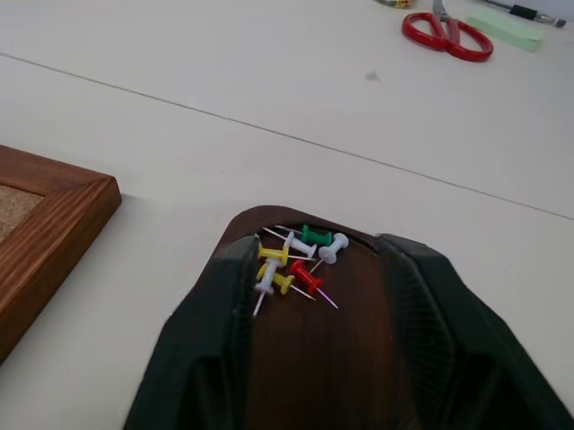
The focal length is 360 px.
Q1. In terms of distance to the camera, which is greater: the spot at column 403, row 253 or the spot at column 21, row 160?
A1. The spot at column 21, row 160 lies farther out.

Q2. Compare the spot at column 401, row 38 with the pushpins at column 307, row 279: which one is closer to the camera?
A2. That's the pushpins at column 307, row 279.

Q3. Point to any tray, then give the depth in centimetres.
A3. column 315, row 357, 13.3 centimeters

